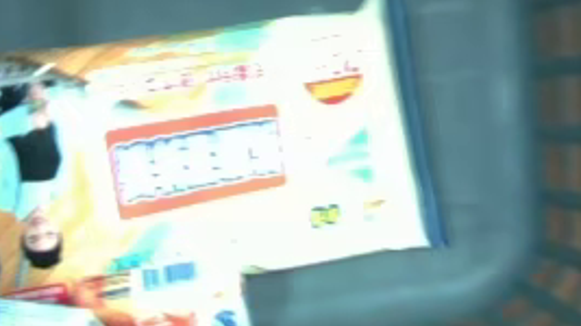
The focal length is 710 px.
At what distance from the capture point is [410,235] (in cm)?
37.6

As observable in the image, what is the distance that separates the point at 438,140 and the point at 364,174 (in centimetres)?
4.7

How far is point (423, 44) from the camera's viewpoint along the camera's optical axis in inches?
14.80

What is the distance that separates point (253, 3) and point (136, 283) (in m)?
0.152

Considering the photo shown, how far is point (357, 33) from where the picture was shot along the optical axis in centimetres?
36.5

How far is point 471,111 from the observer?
382mm

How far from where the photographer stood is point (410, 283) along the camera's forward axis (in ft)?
1.255

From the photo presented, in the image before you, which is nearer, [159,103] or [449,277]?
[159,103]

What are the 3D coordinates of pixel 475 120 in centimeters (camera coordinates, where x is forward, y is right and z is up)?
(38.3, 10.3, 2.4)

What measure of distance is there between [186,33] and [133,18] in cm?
2.7

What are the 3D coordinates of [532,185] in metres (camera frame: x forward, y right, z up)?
(0.385, 0.135, -0.013)

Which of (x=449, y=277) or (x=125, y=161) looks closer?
(x=125, y=161)

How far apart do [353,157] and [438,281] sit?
8.4cm

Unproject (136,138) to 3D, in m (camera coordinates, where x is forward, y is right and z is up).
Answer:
(0.354, -0.074, 0.013)

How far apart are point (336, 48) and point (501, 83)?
0.097m

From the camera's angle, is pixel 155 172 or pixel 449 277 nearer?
pixel 155 172

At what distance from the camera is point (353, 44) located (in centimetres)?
36.5

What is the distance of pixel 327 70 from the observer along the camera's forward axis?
0.364 m

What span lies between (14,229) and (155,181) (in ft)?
0.225

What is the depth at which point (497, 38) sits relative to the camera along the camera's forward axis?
380 millimetres

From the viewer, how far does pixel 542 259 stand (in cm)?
37.8
